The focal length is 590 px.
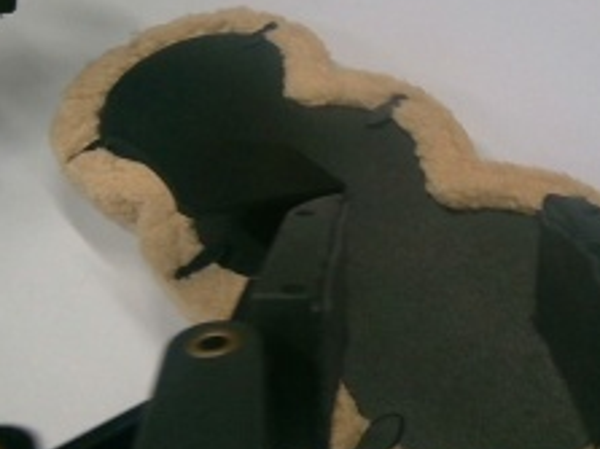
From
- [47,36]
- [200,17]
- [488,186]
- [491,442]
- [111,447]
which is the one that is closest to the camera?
[111,447]

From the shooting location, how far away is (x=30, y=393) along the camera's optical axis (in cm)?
23.1

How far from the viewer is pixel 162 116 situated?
0.27 m

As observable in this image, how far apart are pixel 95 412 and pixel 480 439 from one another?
0.14 metres

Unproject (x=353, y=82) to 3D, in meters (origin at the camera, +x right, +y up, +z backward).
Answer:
(0.024, 0.062, -0.251)

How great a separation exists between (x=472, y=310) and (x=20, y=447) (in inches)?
5.53

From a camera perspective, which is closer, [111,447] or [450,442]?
[111,447]

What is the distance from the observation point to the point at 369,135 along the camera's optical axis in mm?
233

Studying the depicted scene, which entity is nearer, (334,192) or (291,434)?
(291,434)

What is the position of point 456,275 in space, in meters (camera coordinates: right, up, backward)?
(0.051, -0.017, -0.185)

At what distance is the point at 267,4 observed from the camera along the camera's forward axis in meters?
0.36

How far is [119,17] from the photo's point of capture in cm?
38.1

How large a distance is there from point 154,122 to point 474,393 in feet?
0.59

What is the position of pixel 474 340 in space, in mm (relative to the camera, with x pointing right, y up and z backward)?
(53, -35, -171)

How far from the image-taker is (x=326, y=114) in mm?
247

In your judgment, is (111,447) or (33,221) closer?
(111,447)

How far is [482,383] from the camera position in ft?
0.53

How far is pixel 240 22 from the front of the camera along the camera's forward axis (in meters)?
0.30

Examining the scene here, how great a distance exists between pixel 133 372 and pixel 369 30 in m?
0.21

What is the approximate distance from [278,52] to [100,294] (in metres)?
0.13

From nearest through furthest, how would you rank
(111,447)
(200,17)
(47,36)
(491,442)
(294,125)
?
(111,447)
(491,442)
(294,125)
(200,17)
(47,36)

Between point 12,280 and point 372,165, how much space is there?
0.16 m

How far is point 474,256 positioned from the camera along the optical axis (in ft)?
0.62
